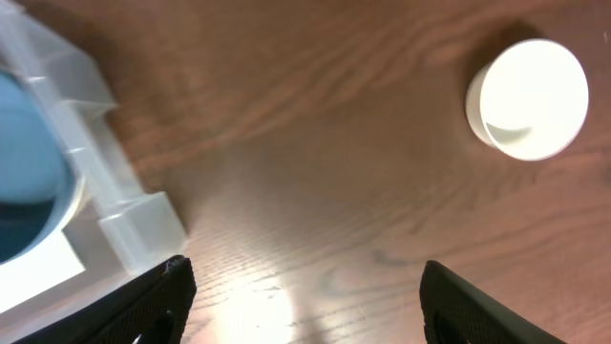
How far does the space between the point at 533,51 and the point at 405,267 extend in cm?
27.5

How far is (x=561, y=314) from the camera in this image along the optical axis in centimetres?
40.4

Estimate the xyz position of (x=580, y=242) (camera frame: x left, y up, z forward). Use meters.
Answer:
(-0.357, -0.092, 0.394)

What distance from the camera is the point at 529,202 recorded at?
381 mm

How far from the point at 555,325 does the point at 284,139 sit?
16.95 inches

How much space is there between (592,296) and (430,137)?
31.3 centimetres

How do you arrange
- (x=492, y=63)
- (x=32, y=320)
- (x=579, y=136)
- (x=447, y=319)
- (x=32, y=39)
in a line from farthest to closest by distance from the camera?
(x=579, y=136), (x=32, y=320), (x=492, y=63), (x=32, y=39), (x=447, y=319)

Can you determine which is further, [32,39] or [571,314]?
[571,314]

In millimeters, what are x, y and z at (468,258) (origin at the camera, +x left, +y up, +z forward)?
(-206, -109, 383)

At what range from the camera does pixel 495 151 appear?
0.37m

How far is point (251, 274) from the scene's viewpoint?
36.1 cm

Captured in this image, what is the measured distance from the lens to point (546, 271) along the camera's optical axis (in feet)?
1.30

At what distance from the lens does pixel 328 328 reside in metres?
0.38

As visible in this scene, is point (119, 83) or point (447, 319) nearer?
point (447, 319)

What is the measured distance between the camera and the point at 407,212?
369 mm

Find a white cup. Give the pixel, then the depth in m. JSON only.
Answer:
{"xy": [527, 98], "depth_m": 0.365}

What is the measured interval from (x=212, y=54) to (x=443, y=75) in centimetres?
25.9

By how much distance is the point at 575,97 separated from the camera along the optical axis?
0.33 meters
